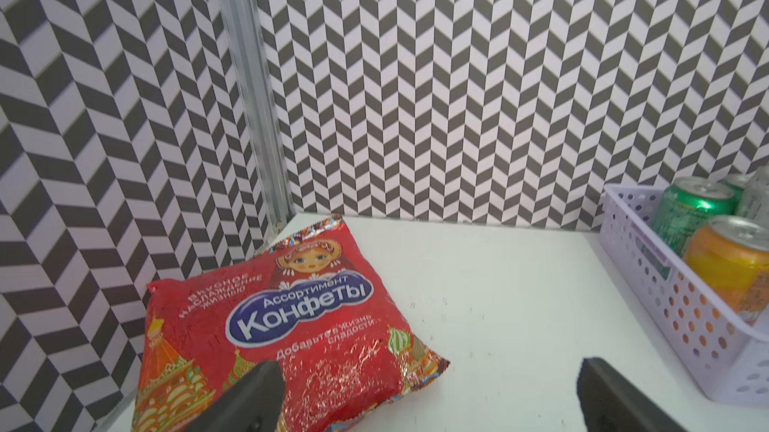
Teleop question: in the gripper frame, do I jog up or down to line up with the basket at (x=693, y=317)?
down
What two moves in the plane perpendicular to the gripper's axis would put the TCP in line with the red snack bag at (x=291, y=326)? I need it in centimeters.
left by 10.9 cm, down by 13.2 cm
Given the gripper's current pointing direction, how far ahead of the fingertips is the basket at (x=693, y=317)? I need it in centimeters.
about 14.4 cm
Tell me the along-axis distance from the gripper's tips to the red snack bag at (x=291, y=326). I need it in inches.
about 5.1 in
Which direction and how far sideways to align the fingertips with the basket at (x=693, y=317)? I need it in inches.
right by 10.1 in
